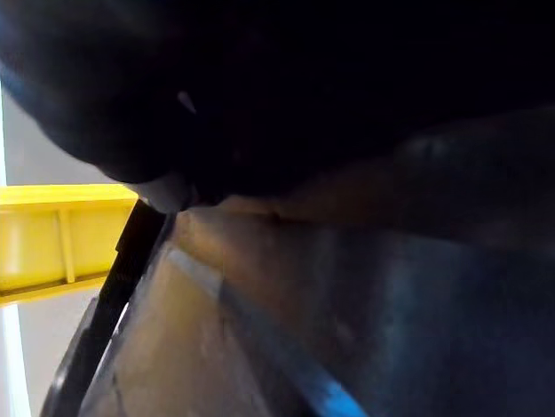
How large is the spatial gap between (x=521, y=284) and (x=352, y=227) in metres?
0.044

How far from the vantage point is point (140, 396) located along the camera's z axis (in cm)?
13.4

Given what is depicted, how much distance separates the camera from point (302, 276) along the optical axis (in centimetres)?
10.0

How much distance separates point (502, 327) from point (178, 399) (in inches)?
4.64

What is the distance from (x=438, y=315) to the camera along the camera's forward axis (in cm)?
7.3

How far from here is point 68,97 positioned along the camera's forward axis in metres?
0.065

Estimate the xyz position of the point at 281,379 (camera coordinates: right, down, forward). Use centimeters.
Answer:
(0.1, 5.5, 8.8)

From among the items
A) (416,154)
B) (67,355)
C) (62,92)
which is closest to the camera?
(62,92)

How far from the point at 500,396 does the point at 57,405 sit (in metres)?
0.209

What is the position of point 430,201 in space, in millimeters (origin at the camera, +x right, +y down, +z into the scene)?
(44, -2, 82)

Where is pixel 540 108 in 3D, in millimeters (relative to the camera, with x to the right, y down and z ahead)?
(62, -23, 69)

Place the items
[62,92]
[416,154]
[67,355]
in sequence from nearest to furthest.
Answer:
1. [62,92]
2. [416,154]
3. [67,355]

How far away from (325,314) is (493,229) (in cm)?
5.0

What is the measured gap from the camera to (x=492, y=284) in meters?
0.068

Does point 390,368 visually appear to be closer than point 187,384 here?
Yes

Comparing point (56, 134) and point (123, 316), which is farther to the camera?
point (123, 316)

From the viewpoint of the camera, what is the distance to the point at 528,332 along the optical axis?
61 mm

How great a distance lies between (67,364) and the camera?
164 mm

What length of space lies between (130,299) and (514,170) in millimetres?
212

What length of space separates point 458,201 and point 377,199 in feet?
0.071

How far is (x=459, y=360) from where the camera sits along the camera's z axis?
0.068 metres

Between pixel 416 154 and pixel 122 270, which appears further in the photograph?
pixel 122 270

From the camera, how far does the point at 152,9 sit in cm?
6.9
